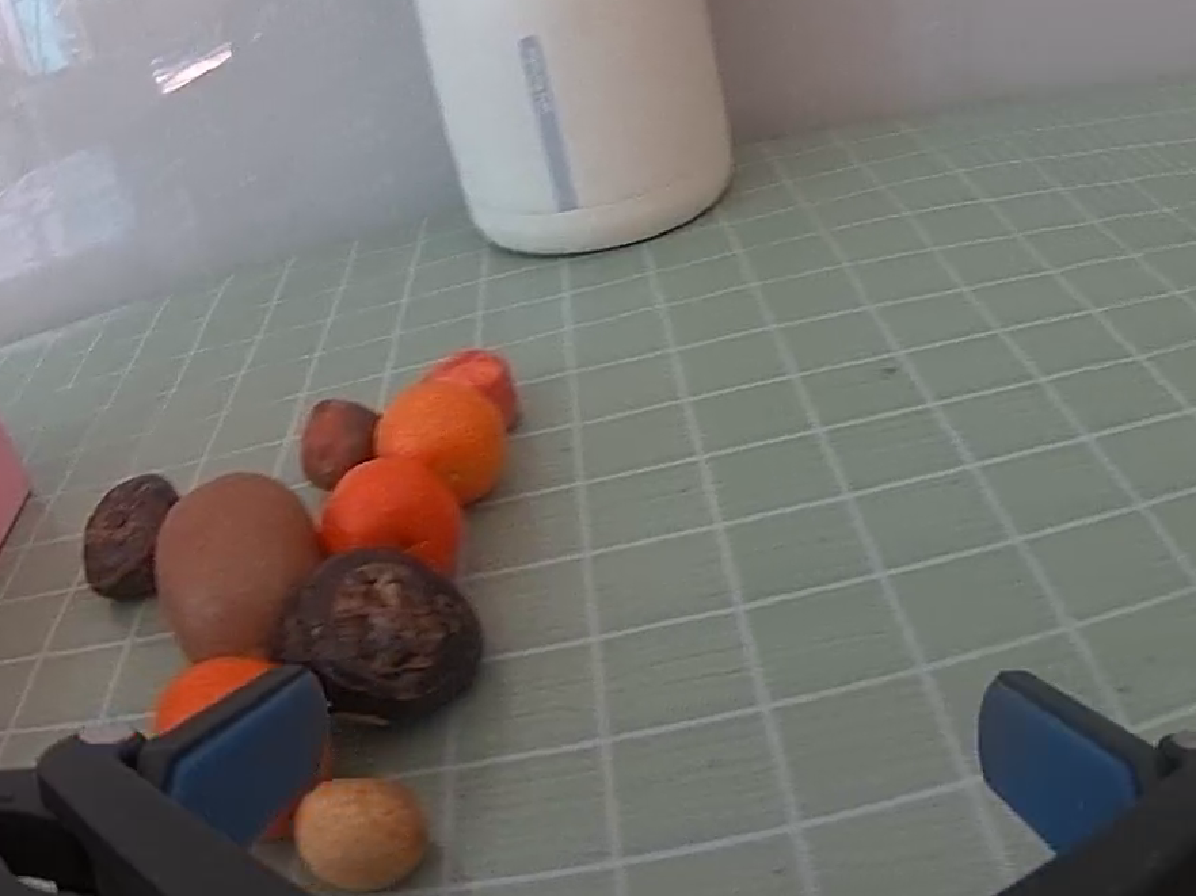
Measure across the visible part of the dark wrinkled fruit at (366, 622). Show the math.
Actual span ~ 4.3 cm
Opposite edges: (316, 572), (446, 702)
Span in pixels = sqrt((446 - 316)**2 + (702 - 572)**2) = 184 px
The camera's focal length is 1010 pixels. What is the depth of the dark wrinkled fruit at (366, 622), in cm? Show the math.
Depth = focal length * actual span / span in pixels = 1010 * 4.3 / 184 = 23.6 cm
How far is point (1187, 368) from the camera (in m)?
0.29
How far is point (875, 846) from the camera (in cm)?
18.5
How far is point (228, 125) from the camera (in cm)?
52.0
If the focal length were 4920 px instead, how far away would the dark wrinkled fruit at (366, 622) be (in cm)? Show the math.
Depth = focal length * actual span / span in pixels = 4920 * 4.3 / 184 = 115.0 cm
